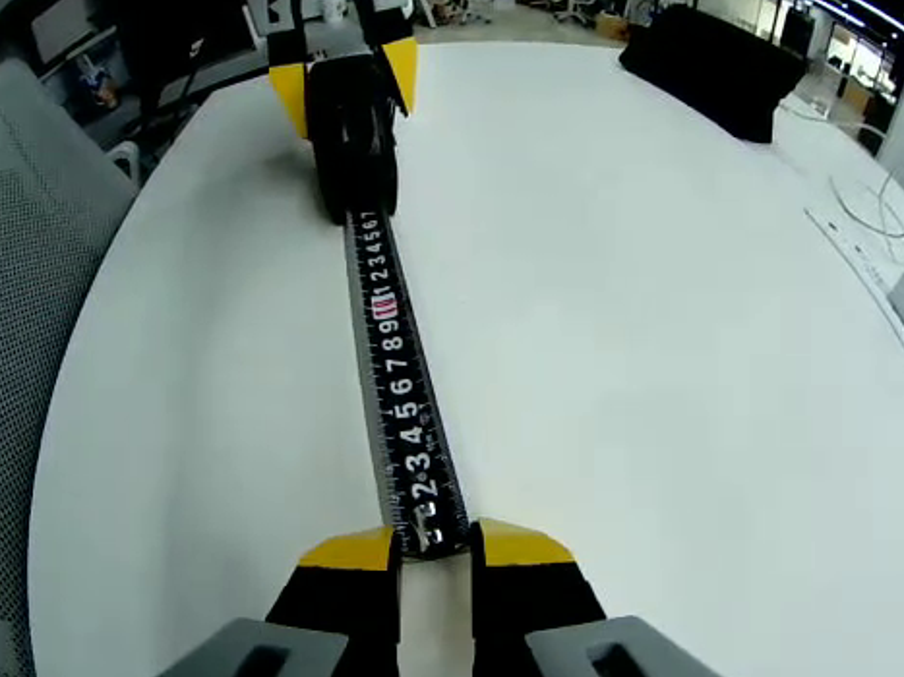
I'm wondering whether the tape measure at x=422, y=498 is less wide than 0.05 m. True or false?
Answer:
True
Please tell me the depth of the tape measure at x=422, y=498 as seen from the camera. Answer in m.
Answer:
0.125 m
